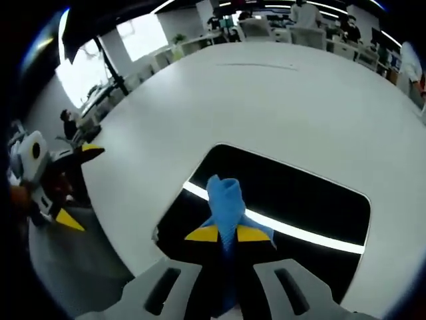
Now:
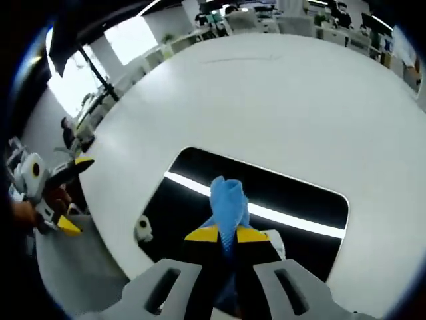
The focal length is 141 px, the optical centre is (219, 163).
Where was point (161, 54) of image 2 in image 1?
[171, 54]
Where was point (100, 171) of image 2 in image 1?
[105, 164]
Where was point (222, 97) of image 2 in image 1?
[245, 99]
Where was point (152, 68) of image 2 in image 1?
[161, 67]
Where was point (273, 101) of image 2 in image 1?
[295, 109]
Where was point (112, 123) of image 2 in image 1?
[121, 116]
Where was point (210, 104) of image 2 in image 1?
[233, 105]
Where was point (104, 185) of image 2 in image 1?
[110, 180]
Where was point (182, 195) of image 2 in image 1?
hidden
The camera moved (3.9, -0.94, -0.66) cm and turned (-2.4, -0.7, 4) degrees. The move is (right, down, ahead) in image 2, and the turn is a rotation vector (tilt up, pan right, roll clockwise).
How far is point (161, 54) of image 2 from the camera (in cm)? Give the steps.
Match in image 1: (171, 54)
Lens distortion: too large to triangulate
Estimated depth ≈ 324.9 cm
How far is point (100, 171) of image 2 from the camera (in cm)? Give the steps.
Match in image 1: (105, 164)
Lens distortion: too large to triangulate
Estimated depth ≈ 27.0 cm
